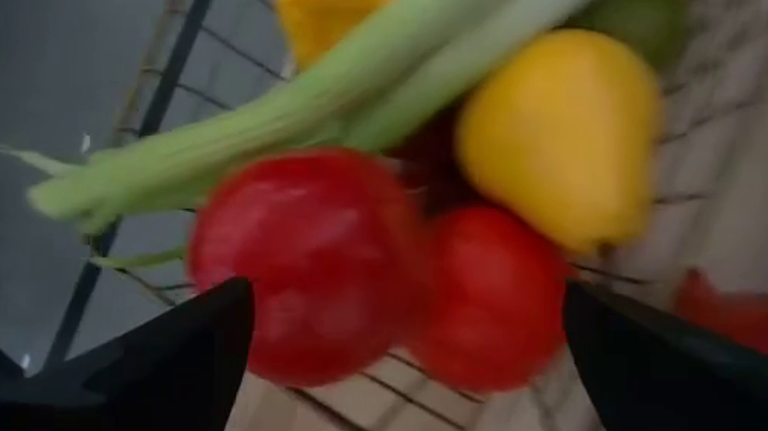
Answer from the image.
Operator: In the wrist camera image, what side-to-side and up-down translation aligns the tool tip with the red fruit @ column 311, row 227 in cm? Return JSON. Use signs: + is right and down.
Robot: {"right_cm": -2.8, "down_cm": -0.6}
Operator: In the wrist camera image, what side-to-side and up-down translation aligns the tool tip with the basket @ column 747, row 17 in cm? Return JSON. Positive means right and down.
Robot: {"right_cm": 17.5, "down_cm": -6.7}
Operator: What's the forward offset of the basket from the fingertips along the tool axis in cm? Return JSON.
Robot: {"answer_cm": 16.7}
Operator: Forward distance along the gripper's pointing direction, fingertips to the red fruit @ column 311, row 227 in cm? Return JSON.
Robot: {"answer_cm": 3.3}
